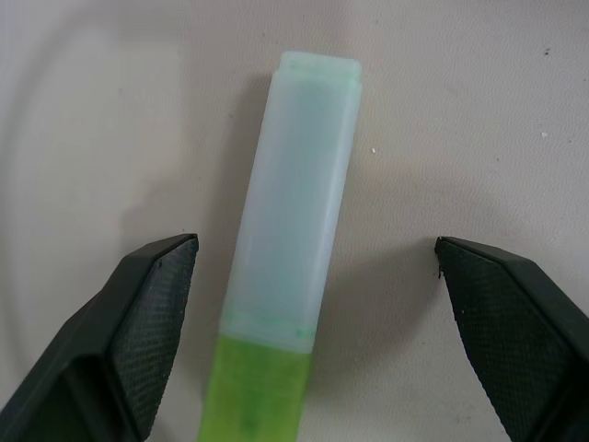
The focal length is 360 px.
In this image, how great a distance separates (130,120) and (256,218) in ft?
0.181

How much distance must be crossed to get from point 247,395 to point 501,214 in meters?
0.083

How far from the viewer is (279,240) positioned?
9.0 centimetres

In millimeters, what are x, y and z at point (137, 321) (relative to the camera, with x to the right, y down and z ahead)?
(-28, 18, 64)

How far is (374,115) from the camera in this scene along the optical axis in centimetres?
10.4

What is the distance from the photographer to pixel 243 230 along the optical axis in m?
0.092

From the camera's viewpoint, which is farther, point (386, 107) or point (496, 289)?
point (386, 107)

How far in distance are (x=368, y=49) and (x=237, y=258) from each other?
0.071m

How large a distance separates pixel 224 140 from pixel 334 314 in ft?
0.196

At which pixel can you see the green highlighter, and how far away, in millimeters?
[289,250], 89 millimeters

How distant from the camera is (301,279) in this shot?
0.088m

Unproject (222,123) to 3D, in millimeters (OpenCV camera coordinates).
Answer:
(-21, -29, 108)

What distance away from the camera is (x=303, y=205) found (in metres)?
0.089

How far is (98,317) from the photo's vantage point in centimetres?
6.1

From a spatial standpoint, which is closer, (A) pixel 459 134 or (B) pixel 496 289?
(B) pixel 496 289

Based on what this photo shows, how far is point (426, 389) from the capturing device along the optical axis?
0.097 meters

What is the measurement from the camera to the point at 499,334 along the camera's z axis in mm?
73
